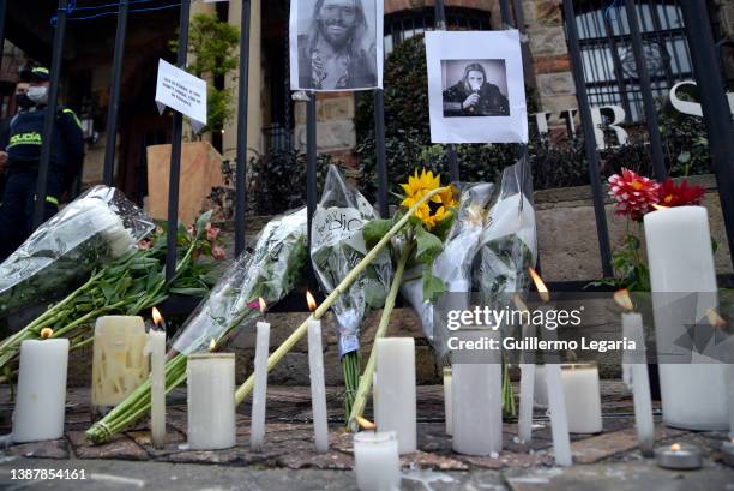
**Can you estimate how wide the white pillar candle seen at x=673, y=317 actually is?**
It measures about 0.09 m.

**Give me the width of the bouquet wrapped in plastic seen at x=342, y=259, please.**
Roughly 0.15 m.

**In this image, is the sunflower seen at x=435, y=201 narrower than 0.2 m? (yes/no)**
Yes.

